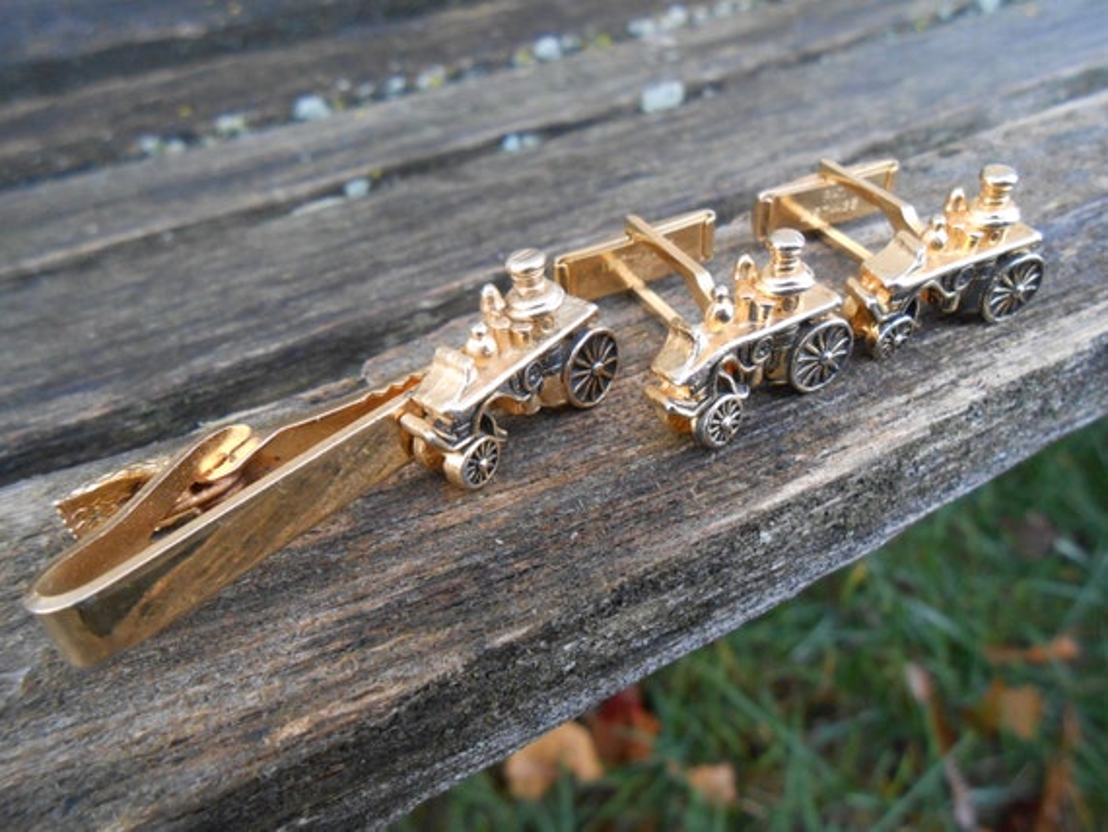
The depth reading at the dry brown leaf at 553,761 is 21.6 inches.
